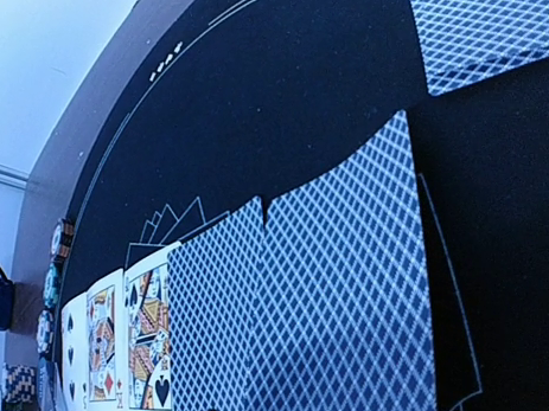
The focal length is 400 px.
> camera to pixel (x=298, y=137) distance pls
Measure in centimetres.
~14.4 centimetres
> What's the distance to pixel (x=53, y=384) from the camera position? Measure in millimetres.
~276 millimetres
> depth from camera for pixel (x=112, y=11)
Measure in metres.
~0.447 metres
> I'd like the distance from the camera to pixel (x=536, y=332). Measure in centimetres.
~7.1 centimetres
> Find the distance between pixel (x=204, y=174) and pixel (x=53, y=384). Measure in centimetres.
~24.0 centimetres
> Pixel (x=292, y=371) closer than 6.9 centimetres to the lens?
No
